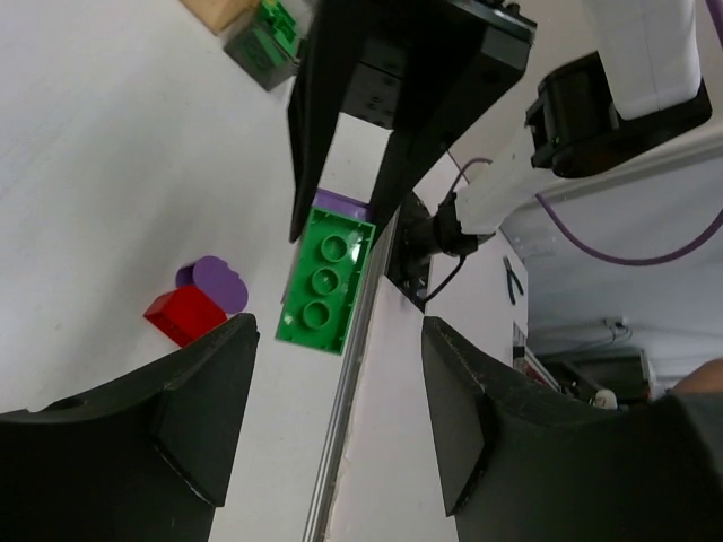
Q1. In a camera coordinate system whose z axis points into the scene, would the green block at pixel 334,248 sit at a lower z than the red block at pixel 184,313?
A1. Yes.

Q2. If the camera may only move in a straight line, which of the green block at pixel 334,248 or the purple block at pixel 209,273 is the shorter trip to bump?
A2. The green block.

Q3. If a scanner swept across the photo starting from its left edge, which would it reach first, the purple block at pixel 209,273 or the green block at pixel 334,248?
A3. The purple block.

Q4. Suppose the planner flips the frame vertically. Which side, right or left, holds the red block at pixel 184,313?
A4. Left.

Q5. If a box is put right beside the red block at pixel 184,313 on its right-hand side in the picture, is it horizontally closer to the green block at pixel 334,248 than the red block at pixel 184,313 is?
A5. Yes.

